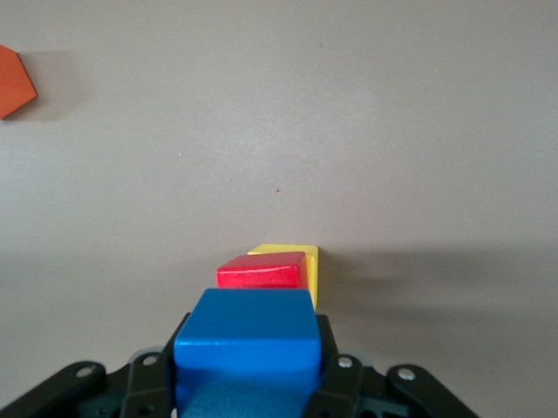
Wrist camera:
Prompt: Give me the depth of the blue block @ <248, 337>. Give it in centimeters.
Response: 11.2 cm

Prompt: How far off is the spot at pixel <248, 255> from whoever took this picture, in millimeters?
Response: 252 mm

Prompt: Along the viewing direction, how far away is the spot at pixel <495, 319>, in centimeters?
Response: 26.5 cm

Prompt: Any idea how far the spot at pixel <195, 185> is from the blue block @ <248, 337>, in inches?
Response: 8.2 in

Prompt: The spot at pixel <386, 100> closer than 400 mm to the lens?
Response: yes

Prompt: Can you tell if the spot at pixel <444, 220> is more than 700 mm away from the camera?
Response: no

